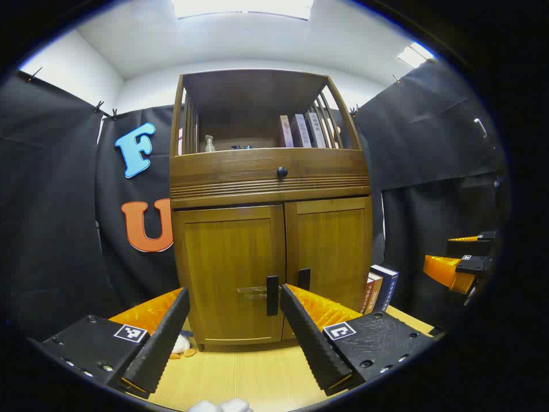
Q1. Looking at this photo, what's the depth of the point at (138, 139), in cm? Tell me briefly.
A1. The camera is separated from the point at (138, 139) by 70.7 centimeters.

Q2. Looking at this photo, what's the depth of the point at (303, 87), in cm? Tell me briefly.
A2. The camera is separated from the point at (303, 87) by 58.2 centimeters.

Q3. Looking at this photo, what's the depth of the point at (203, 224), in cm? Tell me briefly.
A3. The camera is separated from the point at (203, 224) by 38.7 centimeters.

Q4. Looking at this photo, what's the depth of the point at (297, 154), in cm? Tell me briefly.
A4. The camera is separated from the point at (297, 154) by 44.5 centimeters.

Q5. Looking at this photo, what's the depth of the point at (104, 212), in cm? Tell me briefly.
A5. The camera is separated from the point at (104, 212) by 62.1 centimeters.

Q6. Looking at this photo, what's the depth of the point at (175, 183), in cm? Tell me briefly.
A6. The camera is separated from the point at (175, 183) by 37.6 centimeters.

